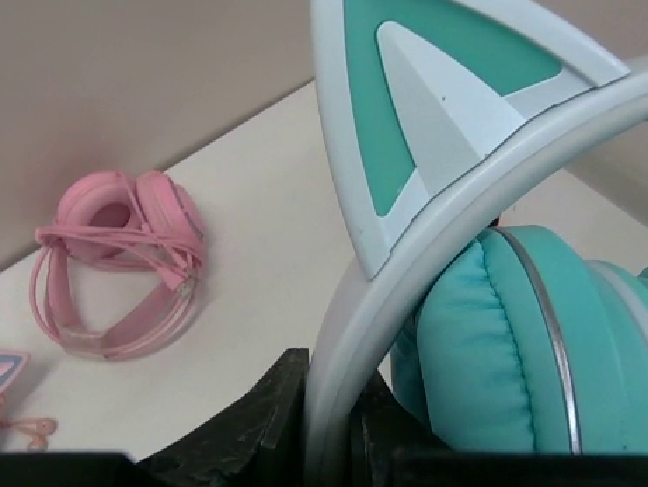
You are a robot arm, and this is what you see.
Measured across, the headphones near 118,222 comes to 18.1cm.
